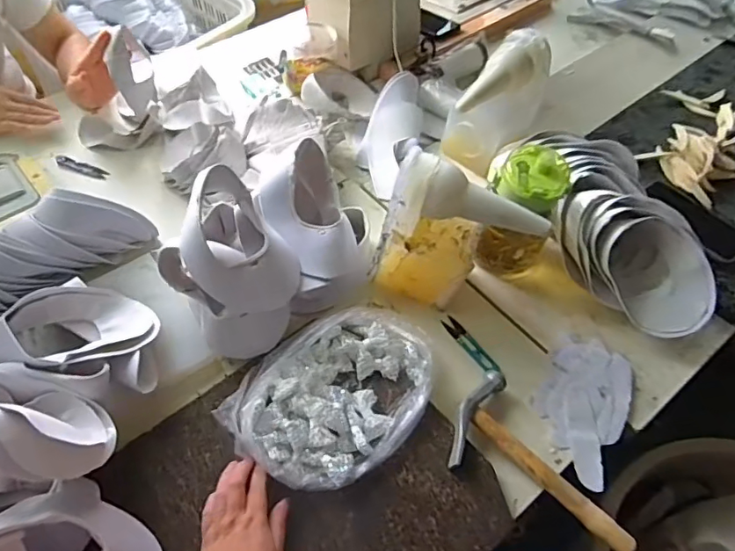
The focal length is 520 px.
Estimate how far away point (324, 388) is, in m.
0.617
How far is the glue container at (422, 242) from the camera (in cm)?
68.3
